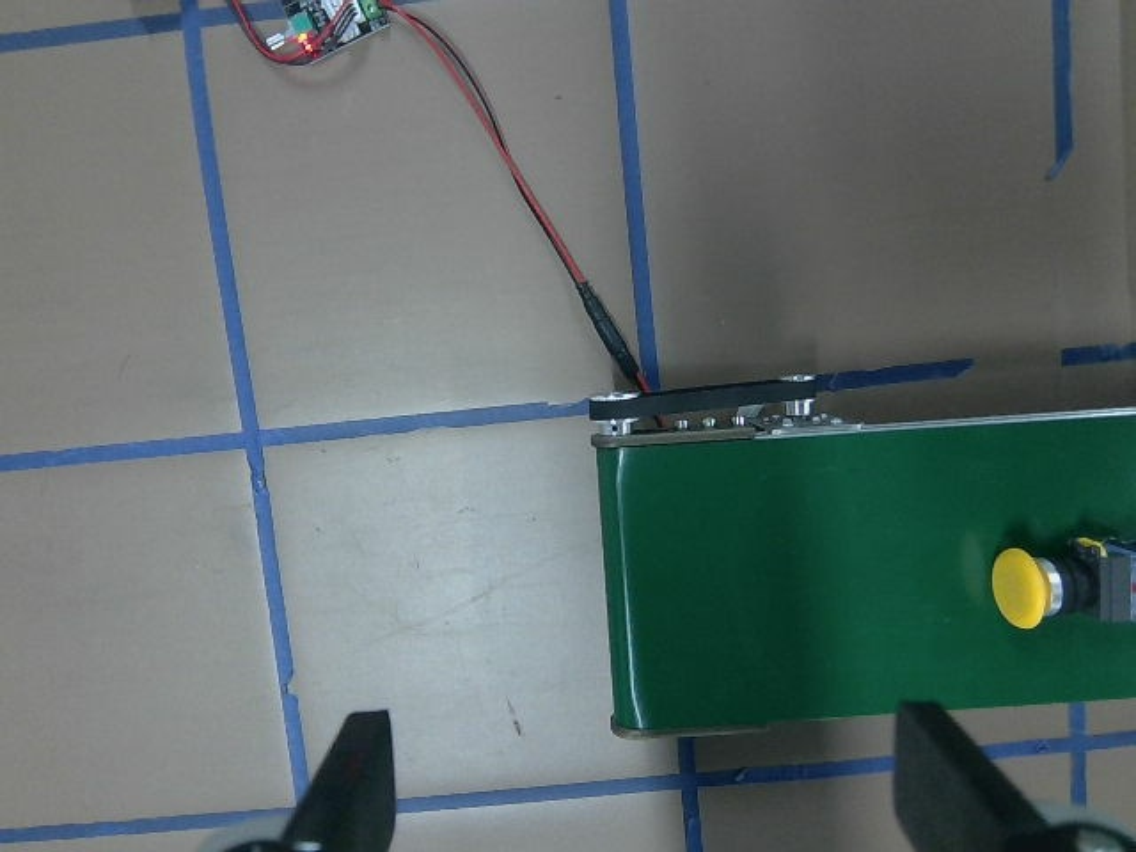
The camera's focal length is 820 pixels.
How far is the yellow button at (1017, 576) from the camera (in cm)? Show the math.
Physical span ≈ 3.9 cm
Opposite edges: (1008, 549), (1034, 626)
Span in pixels = √((1034 - 1008)² + (626 - 549)²) = 81 px
Depth = focal length × physical span / span in pixels = 820 × 3.9 / 81 = 39.5 cm
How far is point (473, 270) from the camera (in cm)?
48.4
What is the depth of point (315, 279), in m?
0.48
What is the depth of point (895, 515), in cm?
42.0
